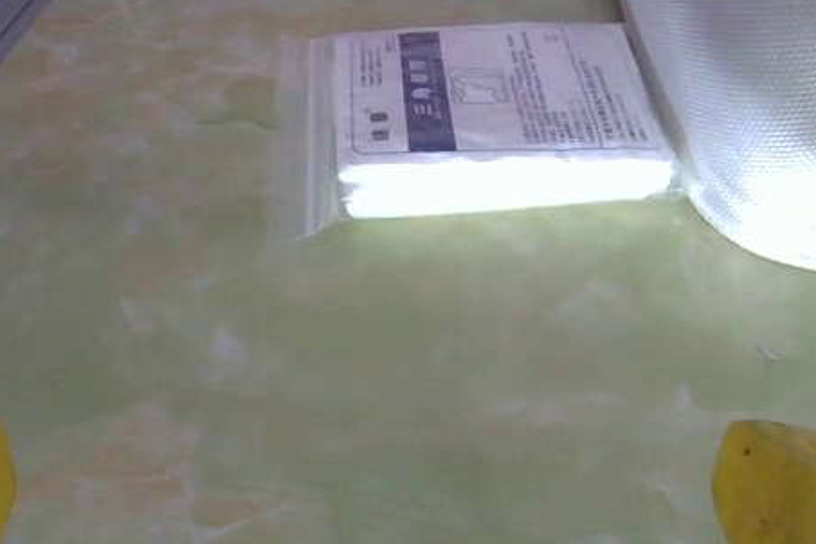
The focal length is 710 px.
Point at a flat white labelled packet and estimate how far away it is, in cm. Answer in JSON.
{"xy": [496, 119], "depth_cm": 20.7}
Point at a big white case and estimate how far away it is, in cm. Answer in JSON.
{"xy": [786, 11], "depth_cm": 15.4}
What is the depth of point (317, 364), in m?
0.186
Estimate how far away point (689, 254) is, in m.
0.199
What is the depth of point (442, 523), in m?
0.157
